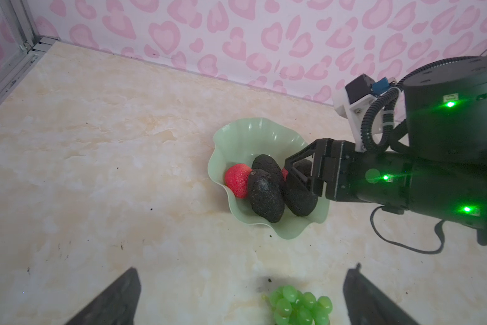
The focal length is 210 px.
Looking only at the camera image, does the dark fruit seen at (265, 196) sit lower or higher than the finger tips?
The dark fruit seen at (265, 196) is higher in the camera image.
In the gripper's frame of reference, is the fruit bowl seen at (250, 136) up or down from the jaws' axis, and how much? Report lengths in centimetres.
Shift 6.3 centimetres down.
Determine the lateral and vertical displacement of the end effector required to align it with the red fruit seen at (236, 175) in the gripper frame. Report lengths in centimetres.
Aligning the claw with the red fruit seen at (236, 175) in gripper coordinates takes 0.3 centimetres to the left and 8.6 centimetres down.
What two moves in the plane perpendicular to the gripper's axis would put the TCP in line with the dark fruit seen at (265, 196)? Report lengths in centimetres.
The gripper should go 4.0 centimetres to the right and 9.7 centimetres down.
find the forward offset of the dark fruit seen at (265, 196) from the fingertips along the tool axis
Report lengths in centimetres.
19.5 centimetres from the fingertips.
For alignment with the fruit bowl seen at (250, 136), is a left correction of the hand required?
no
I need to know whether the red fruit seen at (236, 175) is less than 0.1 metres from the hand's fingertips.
no
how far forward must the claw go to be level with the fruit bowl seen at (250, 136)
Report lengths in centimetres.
I'd say 34.0 centimetres.
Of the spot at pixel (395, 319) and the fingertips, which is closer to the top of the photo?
The fingertips are closer to the top edge than the spot at pixel (395, 319).
